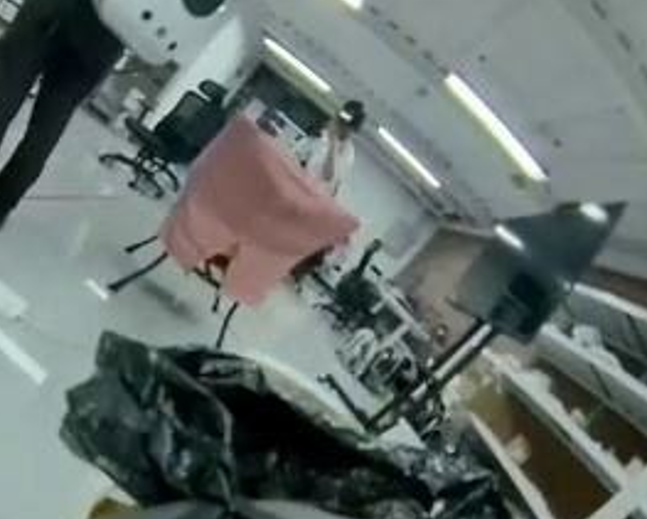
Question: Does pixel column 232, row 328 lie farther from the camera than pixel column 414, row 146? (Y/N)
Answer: N

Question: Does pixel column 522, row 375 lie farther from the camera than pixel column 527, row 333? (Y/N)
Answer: Y

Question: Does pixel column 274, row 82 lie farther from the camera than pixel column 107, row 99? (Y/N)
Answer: Y

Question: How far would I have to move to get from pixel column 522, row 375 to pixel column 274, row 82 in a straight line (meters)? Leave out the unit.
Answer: 4.83

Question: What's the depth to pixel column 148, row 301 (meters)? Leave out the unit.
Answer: 1.54

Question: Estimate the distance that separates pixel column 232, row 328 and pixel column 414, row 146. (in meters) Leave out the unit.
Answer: 4.39

